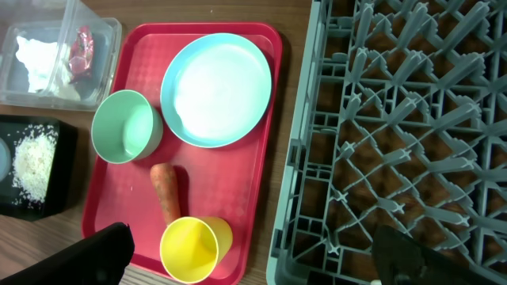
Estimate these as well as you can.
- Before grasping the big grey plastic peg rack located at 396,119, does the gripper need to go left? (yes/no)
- No
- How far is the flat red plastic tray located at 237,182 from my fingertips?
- 11.5 in
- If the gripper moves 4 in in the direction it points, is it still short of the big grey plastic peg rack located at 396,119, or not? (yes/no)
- Yes
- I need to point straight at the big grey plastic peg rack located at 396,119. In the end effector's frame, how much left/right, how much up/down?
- Right 6.8 in; down 1.2 in
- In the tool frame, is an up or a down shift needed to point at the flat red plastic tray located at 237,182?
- Down
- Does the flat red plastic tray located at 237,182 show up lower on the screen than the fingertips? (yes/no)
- No
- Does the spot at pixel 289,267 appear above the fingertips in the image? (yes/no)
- No
